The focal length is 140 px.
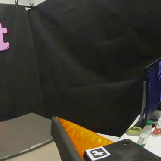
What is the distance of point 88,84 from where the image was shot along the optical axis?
117.5 cm

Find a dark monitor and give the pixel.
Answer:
[154,87]

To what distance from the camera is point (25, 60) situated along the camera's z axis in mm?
1257

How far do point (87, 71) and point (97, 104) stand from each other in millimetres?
333

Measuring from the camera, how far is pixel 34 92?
4.394ft

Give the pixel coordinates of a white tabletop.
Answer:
(152, 145)

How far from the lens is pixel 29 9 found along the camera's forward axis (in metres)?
1.29

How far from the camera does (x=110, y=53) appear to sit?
3.393 ft

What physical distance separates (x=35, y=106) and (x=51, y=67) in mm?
487

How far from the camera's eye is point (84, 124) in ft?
4.10

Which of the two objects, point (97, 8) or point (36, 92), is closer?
point (97, 8)

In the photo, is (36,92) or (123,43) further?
(36,92)

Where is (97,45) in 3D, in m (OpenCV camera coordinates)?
(0.146, -0.305, 1.068)

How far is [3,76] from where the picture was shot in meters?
1.07

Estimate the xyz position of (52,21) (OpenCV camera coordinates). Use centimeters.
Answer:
(-23.1, -64.0, 120.3)

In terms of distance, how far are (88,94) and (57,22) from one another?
2.588 ft

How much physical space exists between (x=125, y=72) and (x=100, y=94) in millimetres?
280

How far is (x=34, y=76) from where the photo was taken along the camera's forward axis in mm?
1336

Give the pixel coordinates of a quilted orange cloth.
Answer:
[82,136]

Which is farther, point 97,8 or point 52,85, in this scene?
point 52,85
